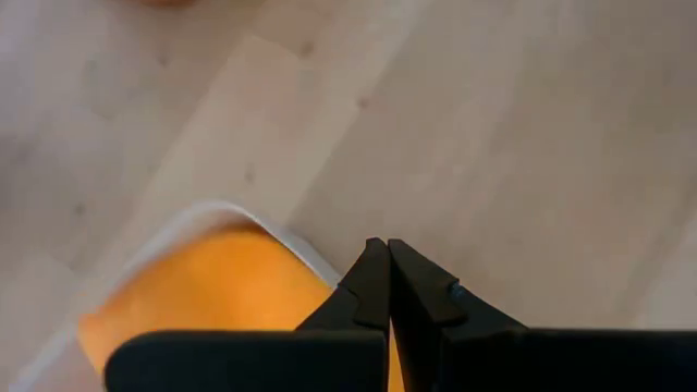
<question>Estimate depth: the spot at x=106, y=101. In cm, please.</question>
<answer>24.0 cm</answer>
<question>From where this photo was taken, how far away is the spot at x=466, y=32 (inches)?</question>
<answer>9.1 in</answer>
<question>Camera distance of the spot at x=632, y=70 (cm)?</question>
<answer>22.2 cm</answer>
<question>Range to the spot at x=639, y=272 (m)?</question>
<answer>0.210 m</answer>
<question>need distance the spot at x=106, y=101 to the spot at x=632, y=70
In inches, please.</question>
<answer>13.7 in</answer>
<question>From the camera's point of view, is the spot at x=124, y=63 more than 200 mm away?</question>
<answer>yes</answer>
